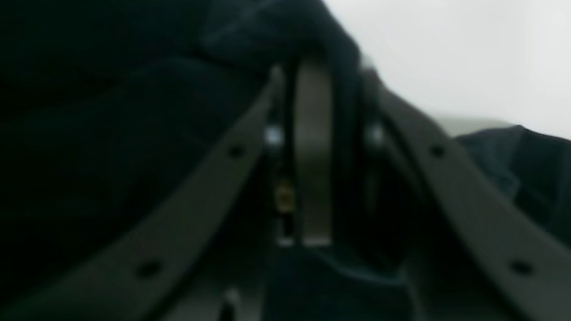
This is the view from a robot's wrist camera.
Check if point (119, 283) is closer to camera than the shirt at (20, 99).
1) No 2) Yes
2
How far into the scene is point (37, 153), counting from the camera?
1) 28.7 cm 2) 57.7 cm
1
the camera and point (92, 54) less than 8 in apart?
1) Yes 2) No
2
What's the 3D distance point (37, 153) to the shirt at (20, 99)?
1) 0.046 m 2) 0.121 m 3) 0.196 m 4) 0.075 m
1
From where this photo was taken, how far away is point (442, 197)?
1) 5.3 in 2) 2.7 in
2
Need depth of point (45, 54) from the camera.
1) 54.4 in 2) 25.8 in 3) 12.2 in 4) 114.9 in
3
